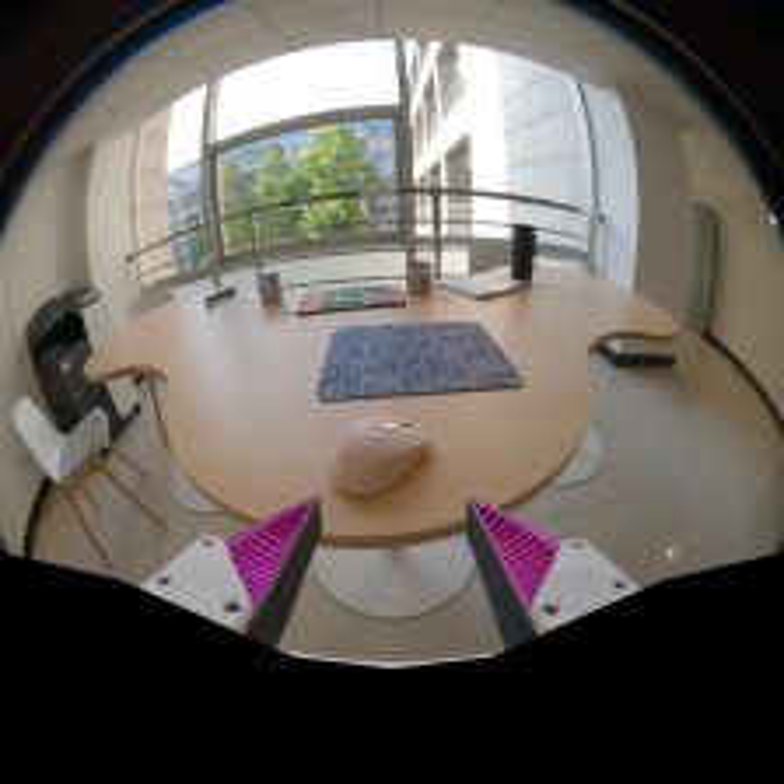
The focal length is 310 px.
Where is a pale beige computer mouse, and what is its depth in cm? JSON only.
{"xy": [372, 453], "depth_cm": 28.3}
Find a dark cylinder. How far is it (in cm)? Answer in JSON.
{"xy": [523, 239], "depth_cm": 89.5}
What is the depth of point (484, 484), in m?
0.284
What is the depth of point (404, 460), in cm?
29.3
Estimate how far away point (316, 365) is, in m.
0.498
